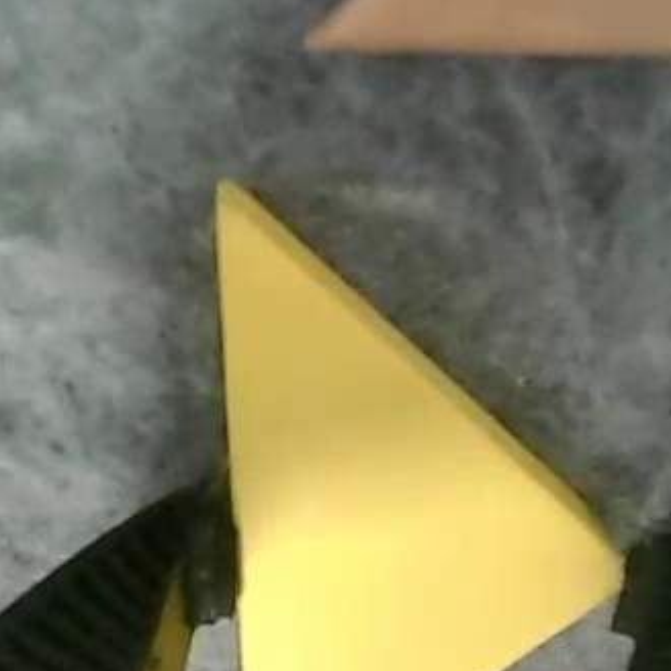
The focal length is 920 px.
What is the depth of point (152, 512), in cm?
11.1
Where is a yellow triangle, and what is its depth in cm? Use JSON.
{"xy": [418, 553], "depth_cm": 11.2}
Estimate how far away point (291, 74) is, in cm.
9.1
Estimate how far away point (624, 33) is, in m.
0.08
